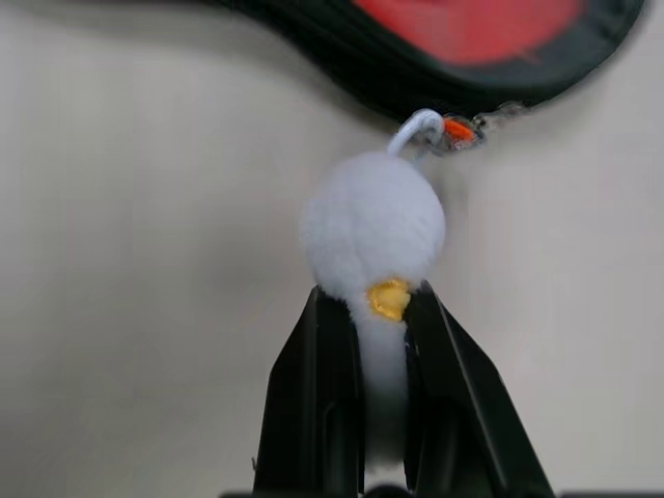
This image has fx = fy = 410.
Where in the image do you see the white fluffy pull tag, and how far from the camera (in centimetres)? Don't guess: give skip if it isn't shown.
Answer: (374, 222), 7.3cm
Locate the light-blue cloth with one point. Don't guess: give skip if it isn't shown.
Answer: skip
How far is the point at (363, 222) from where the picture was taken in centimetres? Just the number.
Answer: 7.4
